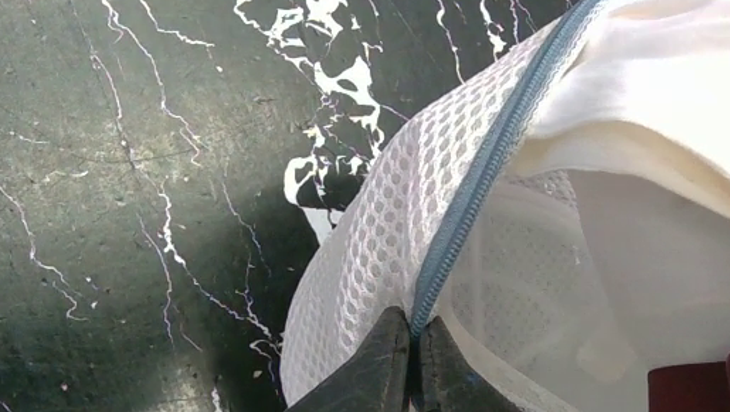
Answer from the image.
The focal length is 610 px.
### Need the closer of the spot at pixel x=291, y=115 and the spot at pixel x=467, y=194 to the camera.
The spot at pixel x=467, y=194.

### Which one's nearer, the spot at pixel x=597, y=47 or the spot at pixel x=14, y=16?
The spot at pixel x=597, y=47.

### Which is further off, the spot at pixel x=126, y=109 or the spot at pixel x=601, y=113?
The spot at pixel x=126, y=109.

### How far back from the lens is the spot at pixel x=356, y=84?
28.1 cm.

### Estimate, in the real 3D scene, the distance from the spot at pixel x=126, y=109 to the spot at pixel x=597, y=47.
16.8 cm.

